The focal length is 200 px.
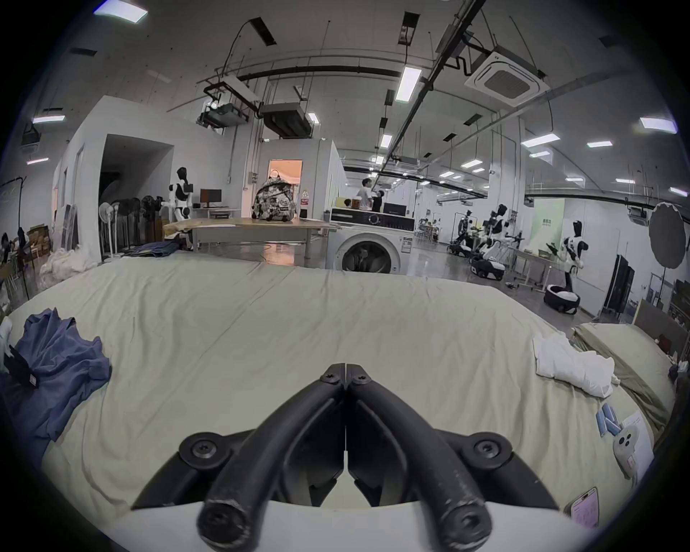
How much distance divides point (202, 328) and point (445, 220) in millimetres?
7936

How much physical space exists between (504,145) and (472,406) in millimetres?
7649

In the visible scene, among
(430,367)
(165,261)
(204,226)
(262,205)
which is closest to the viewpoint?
(430,367)

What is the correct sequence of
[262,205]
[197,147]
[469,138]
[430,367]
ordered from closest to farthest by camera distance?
1. [430,367]
2. [262,205]
3. [197,147]
4. [469,138]

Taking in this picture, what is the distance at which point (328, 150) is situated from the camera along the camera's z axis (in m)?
5.548

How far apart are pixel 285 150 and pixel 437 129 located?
619.9cm

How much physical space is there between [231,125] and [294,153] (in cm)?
226.8

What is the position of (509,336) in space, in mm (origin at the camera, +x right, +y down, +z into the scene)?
(465, 171, 437)

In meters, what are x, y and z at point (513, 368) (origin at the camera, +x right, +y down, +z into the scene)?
(0.368, 0.201, 0.315)

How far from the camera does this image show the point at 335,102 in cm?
571.5

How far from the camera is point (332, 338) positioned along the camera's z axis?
1.342 feet

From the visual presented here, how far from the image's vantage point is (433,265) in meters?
4.268

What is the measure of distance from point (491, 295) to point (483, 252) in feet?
12.447

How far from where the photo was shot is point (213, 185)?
4.713 meters

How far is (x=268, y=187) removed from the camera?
3.817 ft

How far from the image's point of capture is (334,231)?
1.362 m

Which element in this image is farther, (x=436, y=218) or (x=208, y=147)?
(x=436, y=218)

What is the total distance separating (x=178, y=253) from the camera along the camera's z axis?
2.797 ft

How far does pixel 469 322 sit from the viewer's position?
1.685 ft

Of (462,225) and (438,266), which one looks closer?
(438,266)

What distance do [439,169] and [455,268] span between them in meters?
5.115

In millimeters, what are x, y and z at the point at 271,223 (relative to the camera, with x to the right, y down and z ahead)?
(-399, -286, 1040)

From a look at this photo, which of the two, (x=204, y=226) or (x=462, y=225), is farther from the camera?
(x=462, y=225)
